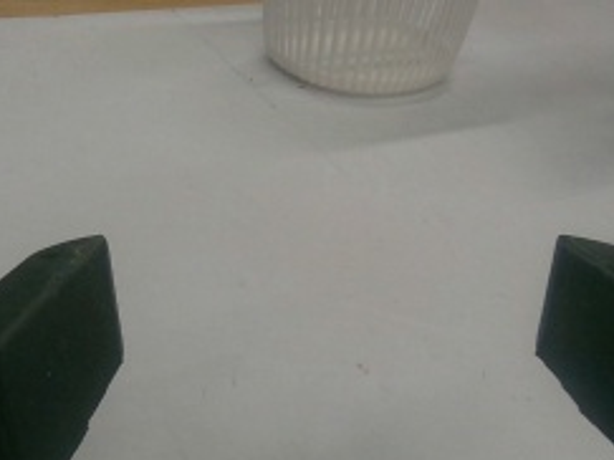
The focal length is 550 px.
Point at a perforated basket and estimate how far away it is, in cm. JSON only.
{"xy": [367, 46], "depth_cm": 29.9}
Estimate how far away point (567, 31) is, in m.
0.48
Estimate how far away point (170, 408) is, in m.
0.16
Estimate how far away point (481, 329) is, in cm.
20.3
